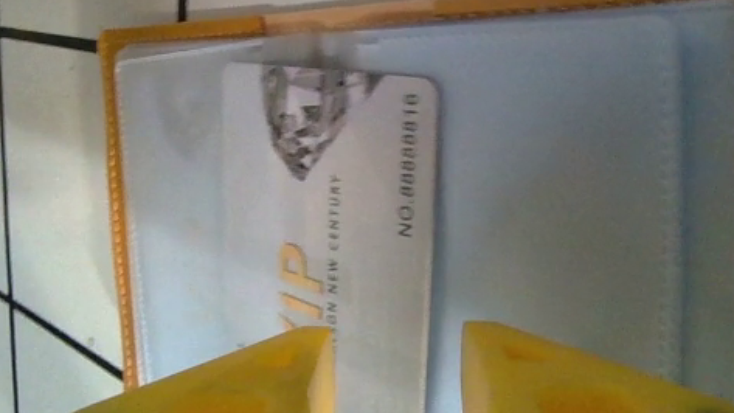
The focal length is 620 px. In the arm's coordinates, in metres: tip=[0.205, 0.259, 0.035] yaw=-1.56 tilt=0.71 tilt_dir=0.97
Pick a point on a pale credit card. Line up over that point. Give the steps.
Pale credit card: pixel (328, 148)
Spot straight below the gripper: (452, 319)
Error right in the image ~ -0.026 m
Error up in the image ~ 0.029 m
Image right, in the arm's axes = (cos(yaw), sin(yaw)) = (cos(-1.56), sin(-1.56)) = (0.011, -1.000)
Image up, in the arm's axes = (-sin(yaw), cos(yaw)) = (1.000, 0.011)
Move = error right * image right + error up * image up = -0.026 * (0.011, -1.000) + 0.029 * (1.000, 0.011) = (0.029, 0.026) m
Target = tip + move = (0.205, 0.259) + (0.029, 0.026) = (0.234, 0.285) m
Length of the move = sqrt(0.029**2 + 0.026**2) = 0.039 m
Lined up before the move (within 0.02 m)? 0.039 >= 0.02, so no
